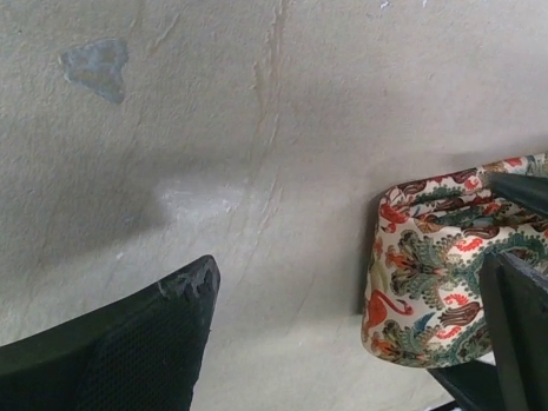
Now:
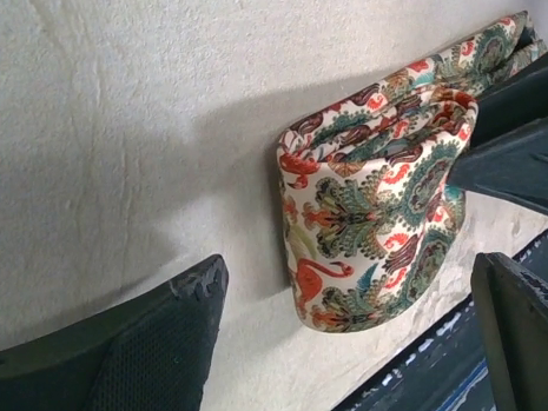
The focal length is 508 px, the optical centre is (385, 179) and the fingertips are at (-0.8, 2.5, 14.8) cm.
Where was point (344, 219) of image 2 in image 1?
[415, 267]
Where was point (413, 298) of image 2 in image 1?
[461, 358]
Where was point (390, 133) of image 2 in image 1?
[480, 210]
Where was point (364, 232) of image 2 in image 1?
[429, 283]
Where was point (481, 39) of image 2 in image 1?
out of view
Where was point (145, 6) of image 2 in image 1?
[321, 82]
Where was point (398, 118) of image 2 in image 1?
[491, 200]
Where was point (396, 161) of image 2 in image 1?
[470, 234]
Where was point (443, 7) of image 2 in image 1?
[543, 121]
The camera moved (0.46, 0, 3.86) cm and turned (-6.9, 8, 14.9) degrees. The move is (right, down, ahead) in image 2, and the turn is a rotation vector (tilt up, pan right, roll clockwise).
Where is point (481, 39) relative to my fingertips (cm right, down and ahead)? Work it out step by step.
Match in image 1: out of view, so can't triangulate
Depth ≈ 25.2 cm
Right of the camera = (x - centre x) * depth / focal length = (481 - 385) * 25.2 / 508 = 4.8 cm
Down from the camera = (y - centre y) * depth / focal length = (39 - 179) * 25.2 / 508 = -6.9 cm
From the fingertips = (right, down, depth) - fingertips = (4.8, -6.9, 25.2) - (-0.8, 2.5, 14.8) = (5.6, -9.4, 10.4) cm
Would closing now pinch that exact spot? no
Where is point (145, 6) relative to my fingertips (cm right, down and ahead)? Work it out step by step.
Match in image 1: (321, 82)
Lens distortion: small
Without the rotation = (321, 82) rotated by (6.9, -8, -14.9) degrees = (212, 44)
Shift in x = 212 - 145 = 67 px
Pixels from centre = 212 - 385 = -173 px
Depth = (focal length * move right - pixels from centre * move ahead) / shift = (508 * 0.46 - (-173) * 3.86) / 67 = (233.68 - (-667.78)) / 67 = 901.46 / 67 = 13.5 cm
Right of the camera = (x - centre x) * depth / focal length = (145 - 385) * 13.5 / 508 = -6.4 cm
Down from the camera = (y - centre y) * depth / focal length = (6 - 179) * 13.5 / 508 = -4.6 cm
From the fingertips = (right, down, depth) - fingertips = (-6.4, -4.6, 13.5) - (-0.8, 2.5, 14.8) = (-5.6, -7.1, -1.3) cm
Would closing now pinch that exact spot? no
